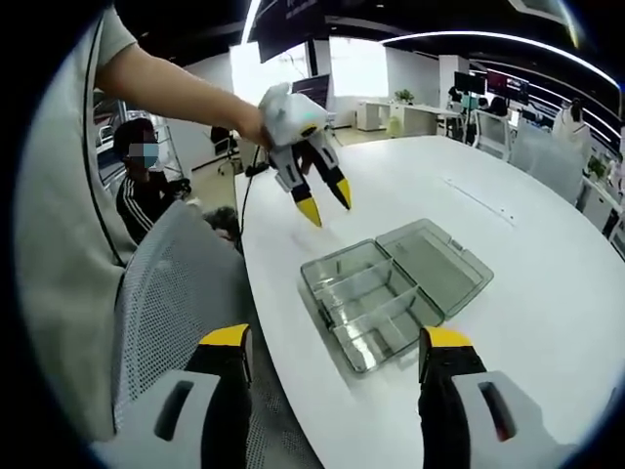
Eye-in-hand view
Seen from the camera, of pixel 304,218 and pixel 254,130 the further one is pixel 304,218.
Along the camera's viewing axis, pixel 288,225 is 43.5cm out.
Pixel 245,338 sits 9.1cm from the camera.
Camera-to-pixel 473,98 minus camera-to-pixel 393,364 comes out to 224.1cm.
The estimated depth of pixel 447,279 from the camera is 26.4cm.
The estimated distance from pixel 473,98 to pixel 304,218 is 425.2cm.
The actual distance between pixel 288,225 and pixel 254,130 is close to 22.4cm.
